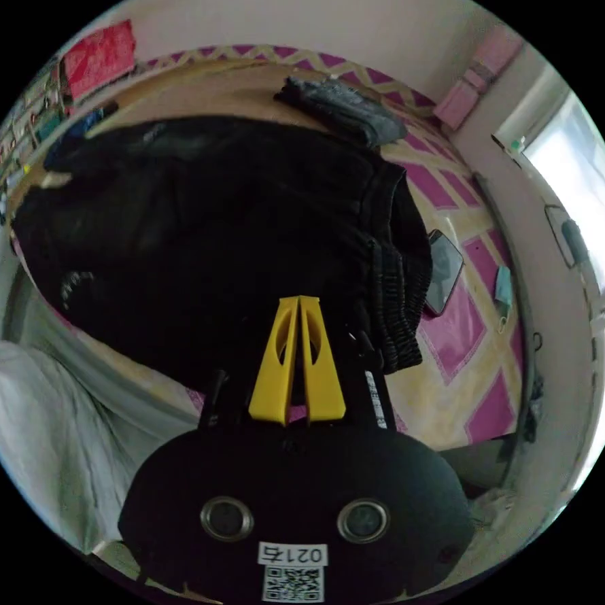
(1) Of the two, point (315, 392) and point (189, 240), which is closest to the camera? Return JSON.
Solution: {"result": "point (315, 392)"}
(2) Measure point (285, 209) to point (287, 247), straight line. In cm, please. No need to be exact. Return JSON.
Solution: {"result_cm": 4}
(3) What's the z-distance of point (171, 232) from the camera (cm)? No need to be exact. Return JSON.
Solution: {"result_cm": 19}
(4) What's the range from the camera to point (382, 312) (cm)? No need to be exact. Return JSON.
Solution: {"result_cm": 21}
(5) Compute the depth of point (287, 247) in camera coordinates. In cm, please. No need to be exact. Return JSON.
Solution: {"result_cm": 21}
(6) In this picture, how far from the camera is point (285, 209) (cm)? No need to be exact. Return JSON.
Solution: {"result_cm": 20}
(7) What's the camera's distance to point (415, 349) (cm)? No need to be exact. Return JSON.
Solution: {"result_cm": 20}
